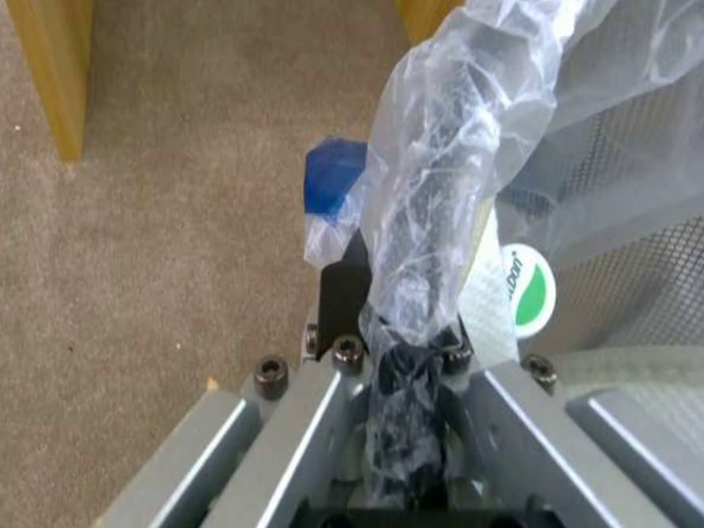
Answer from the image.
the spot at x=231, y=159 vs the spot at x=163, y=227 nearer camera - The spot at x=163, y=227.
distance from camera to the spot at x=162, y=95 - 0.647 metres.
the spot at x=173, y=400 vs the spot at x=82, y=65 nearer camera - The spot at x=173, y=400.
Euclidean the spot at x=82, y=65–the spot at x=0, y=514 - 0.465 metres.
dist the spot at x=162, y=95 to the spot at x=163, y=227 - 0.205 metres.
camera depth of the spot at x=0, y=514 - 0.375 metres.
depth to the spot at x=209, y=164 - 0.621 metres.
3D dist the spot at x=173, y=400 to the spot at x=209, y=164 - 0.291 metres.
